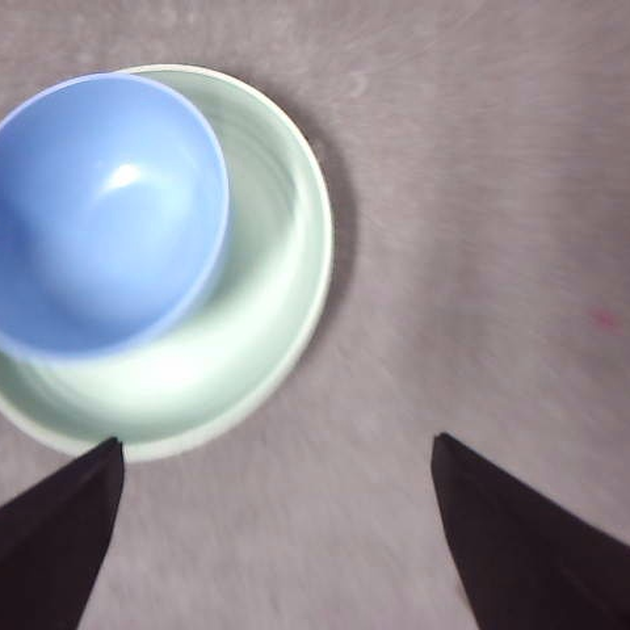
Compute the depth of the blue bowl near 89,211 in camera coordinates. 33.2 cm
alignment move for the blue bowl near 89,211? left 10.5 cm and up 0.5 cm
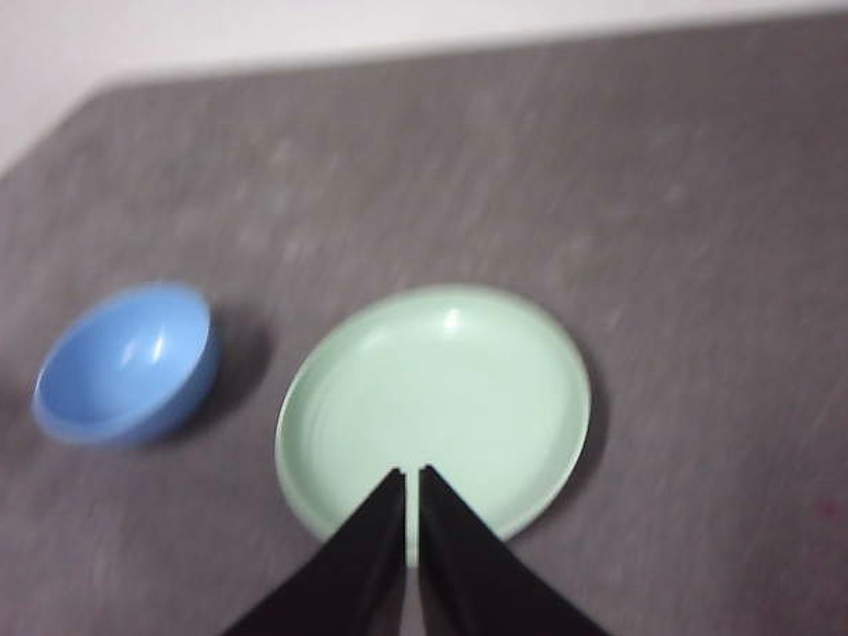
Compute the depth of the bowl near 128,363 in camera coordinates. 51.1 cm
